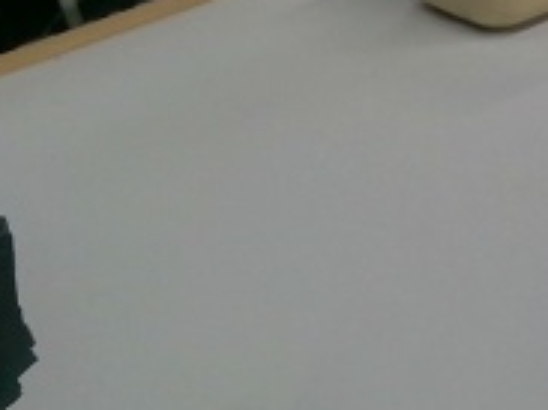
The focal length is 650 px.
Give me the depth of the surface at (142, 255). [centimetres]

25.3 cm

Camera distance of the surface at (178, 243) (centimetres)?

25.5 cm

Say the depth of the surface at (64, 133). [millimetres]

344 mm

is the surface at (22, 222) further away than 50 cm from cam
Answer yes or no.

No

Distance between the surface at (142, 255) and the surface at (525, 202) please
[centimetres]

14.7 cm

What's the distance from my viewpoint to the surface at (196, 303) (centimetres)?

22.8 cm

